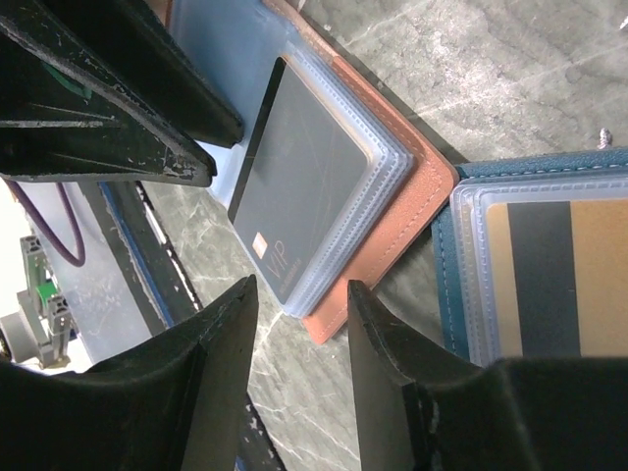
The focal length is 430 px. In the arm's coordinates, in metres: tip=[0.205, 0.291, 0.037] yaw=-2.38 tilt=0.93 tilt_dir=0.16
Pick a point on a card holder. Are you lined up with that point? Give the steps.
Card holder: pixel (555, 167)
Spot straight below the gripper: (326, 275)
Gap right in the image ≈ 0.066 m
Gap up in the image ≈ 0.052 m
Image right, in the arm's axes = (cos(yaw), sin(yaw)) = (cos(-2.38), sin(-2.38)) = (-0.724, -0.690)
Image up, in the arm's axes = (-sin(yaw), cos(yaw)) = (0.690, -0.724)
Move = gap right × image right + gap up × image up = 0.066 × (-0.724, -0.690) + 0.052 × (0.690, -0.724) = (-0.012, -0.083) m
Goal = tip + move = (0.205, 0.291) + (-0.012, -0.083) = (0.193, 0.208) m
Length of the move = √((-0.012)² + (-0.083)²) = 0.084 m
Lined up (within 0.02 m)? 0.084 ≥ 0.02, so no
